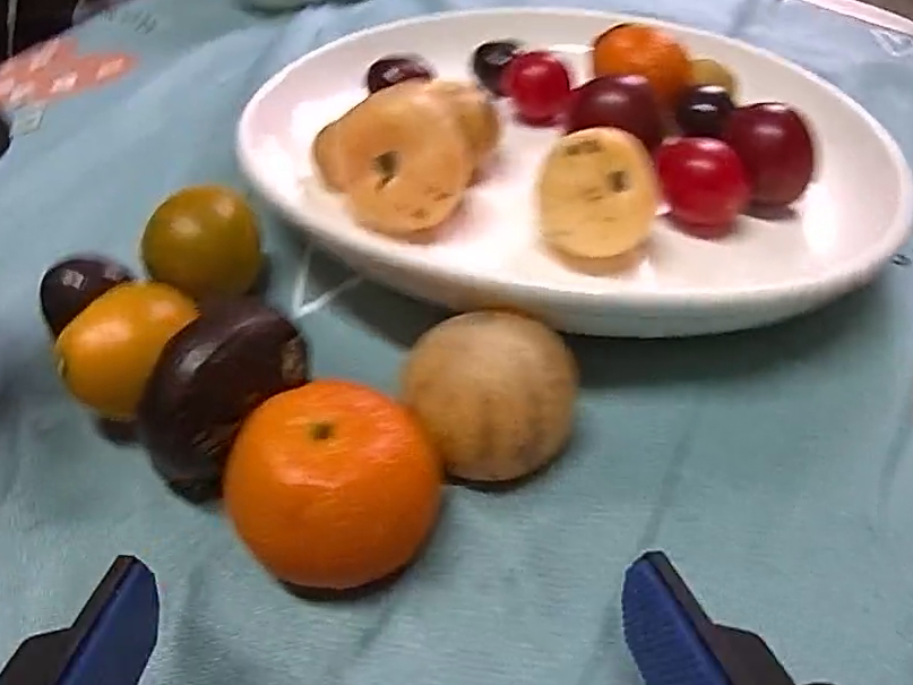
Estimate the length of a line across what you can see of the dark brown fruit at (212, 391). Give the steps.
Real span: about 4.4 cm
Edge pixels: (153, 463), (277, 312)
Span in the image = sqrt((277 - 153)^2 + (463 - 312)^2) = 195 px
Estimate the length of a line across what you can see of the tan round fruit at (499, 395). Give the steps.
Real span: about 3.9 cm
Edge pixels: (450, 319), (544, 466)
Span in the image = sqrt((544 - 450)^2 + (466 - 319)^2) = 174 px
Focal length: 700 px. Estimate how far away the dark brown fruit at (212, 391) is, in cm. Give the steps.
Distance from the camera = focal length * real span / span in the image = 700 * 4.4 / 195 = 15.8 cm
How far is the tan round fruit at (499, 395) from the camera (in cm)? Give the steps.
Distance from the camera = focal length * real span / span in the image = 700 * 3.9 / 174 = 15.7 cm
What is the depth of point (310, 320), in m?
0.209
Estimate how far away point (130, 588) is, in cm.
10.3
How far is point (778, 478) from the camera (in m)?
0.153
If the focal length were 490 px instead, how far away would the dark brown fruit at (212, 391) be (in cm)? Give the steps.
Distance from the camera = focal length * real span / span in the image = 490 * 4.4 / 195 = 11.1 cm
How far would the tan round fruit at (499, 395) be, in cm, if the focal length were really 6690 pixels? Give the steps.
Distance from the camera = focal length * real span / span in the image = 6690 * 3.9 / 174 = 149.9 cm
